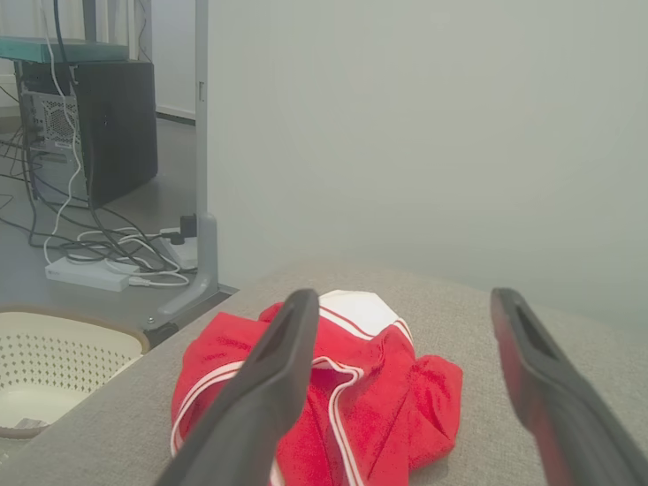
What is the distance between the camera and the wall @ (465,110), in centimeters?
The camera is 69.5 cm from the wall @ (465,110).
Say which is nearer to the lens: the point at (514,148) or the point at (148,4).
The point at (514,148) is closer to the camera.
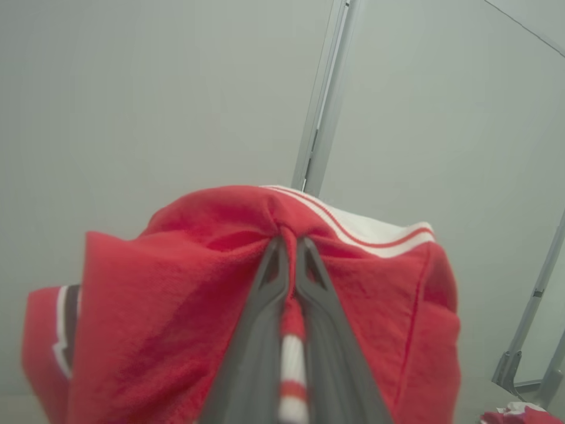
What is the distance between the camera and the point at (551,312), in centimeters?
The camera is 93.4 cm from the point at (551,312).
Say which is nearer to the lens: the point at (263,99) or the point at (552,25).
The point at (263,99) is closer to the camera.
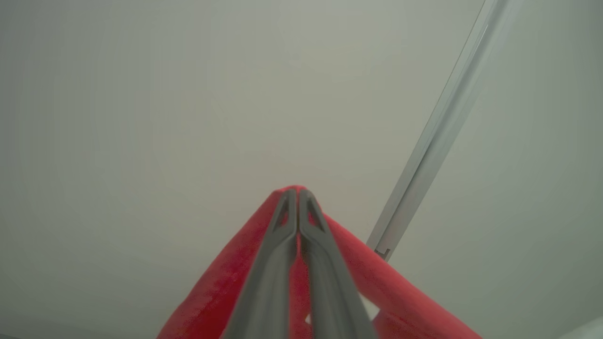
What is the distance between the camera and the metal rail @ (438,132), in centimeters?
The camera is 43.7 cm from the metal rail @ (438,132).
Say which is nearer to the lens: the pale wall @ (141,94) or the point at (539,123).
The pale wall @ (141,94) is closer to the camera.
